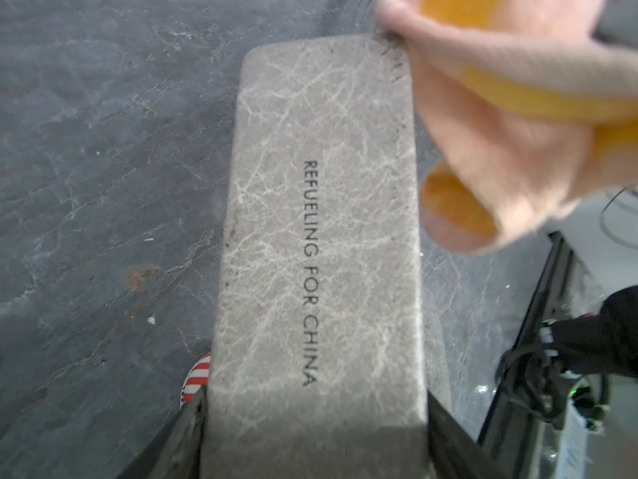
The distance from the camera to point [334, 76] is 0.098 metres.
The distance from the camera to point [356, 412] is 0.079 metres.
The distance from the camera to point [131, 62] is 0.234 metres.
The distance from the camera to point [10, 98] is 0.178 metres.
